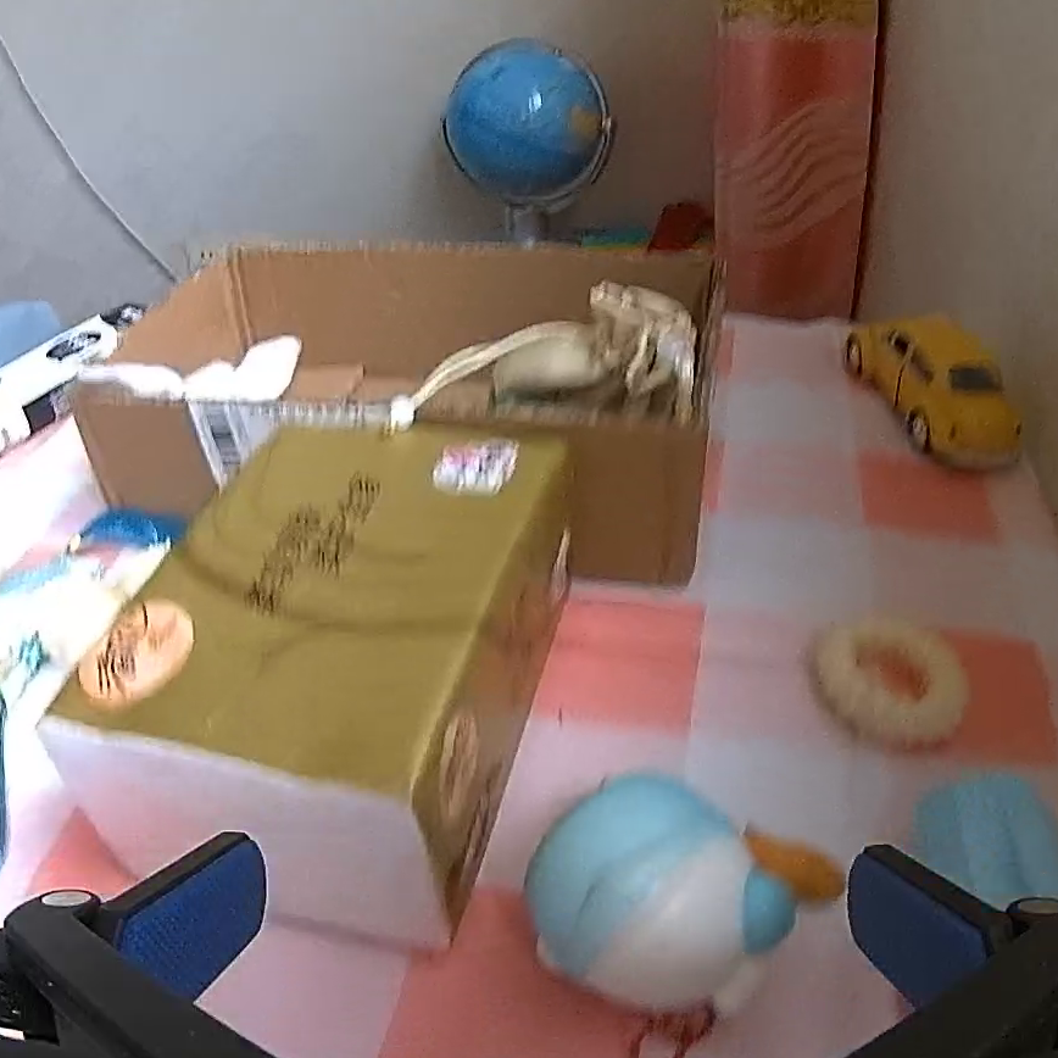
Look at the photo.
1. Suppose the fingers open to 100 mm. Is the blue-and-white round toy narrow enough to slip between them? Return a boolean.
True
2. The blue-and-white round toy is the target. Which way does the yellow toy car have to move in the image to reach it, right or left?
left
3. The yellow toy car is the target. Does the blue-and-white round toy need to go farther from the camera or closer to it to reach it? Answer with one word.
farther
4. As seen in the frame, should the yellow toy car be carried up or down to reach the blue-and-white round toy?
down
